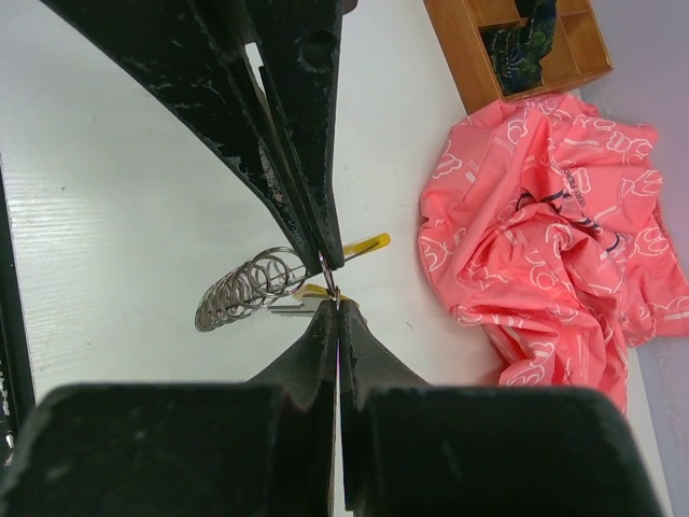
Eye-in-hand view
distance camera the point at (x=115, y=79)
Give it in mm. That's 317 millimeters.
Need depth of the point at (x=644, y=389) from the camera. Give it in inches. The depth is 23.7 inches.
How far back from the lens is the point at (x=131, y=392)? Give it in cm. The depth is 3.4 centimeters.
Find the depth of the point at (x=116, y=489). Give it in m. 0.029 meters or so.
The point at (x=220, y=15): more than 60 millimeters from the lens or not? Yes
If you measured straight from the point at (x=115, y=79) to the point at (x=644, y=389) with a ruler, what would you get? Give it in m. About 0.746 meters, straight-line.
